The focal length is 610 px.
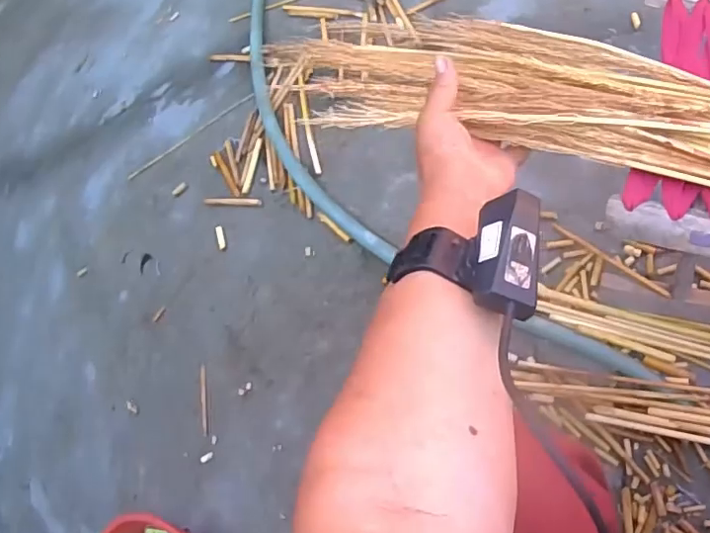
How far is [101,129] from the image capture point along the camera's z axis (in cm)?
113.5

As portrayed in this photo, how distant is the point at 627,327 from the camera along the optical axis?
65.6 centimetres

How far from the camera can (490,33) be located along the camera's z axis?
1.574ft

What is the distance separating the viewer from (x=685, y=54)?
44.5 centimetres

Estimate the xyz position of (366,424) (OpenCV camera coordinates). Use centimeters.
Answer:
(0.4, 7.2, 27.6)

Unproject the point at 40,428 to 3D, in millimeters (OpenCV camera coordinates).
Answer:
(-637, 276, 1046)

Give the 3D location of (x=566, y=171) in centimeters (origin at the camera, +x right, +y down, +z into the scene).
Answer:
(26.4, -12.5, 73.8)

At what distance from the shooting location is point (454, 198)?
383 mm

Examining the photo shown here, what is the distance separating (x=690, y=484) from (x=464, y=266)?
1.629 ft

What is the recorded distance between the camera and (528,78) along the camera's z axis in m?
0.47

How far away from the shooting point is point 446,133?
0.42 metres

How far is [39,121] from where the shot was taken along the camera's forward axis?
1235 millimetres

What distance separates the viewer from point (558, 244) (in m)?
0.73
